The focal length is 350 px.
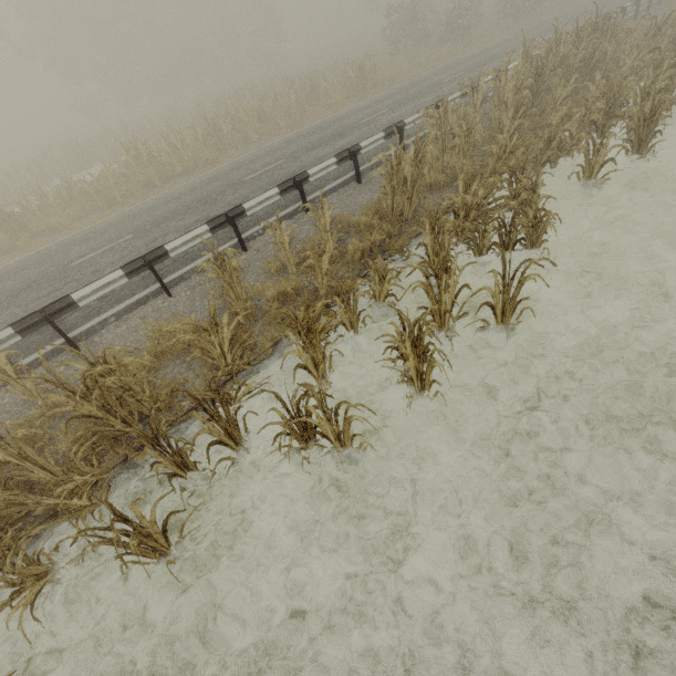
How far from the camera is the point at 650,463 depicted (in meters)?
3.96

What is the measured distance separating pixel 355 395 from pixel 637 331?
431 cm

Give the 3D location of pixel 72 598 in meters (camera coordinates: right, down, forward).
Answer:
(-3.17, 3.11, 4.18)

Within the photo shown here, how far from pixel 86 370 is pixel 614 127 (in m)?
13.3

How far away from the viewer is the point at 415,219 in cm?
786

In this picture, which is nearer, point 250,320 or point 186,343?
point 186,343

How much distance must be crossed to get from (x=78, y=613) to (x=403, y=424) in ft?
14.8

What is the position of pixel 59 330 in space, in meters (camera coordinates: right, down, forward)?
(-5.04, -0.14, 6.35)

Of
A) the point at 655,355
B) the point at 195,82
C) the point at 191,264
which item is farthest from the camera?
the point at 195,82

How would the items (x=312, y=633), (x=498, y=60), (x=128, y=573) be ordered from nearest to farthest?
(x=312, y=633)
(x=128, y=573)
(x=498, y=60)

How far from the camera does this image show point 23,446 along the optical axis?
4.06 meters

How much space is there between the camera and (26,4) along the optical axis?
30715mm

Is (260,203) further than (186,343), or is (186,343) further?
(260,203)

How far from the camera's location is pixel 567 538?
11.9ft

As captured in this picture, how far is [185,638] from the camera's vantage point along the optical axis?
12.0ft

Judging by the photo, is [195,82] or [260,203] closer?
[260,203]

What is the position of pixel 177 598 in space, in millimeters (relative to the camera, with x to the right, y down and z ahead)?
(-1812, 2934, 3964)

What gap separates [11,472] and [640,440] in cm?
742

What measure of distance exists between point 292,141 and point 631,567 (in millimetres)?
16328

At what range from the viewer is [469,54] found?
72.2 feet
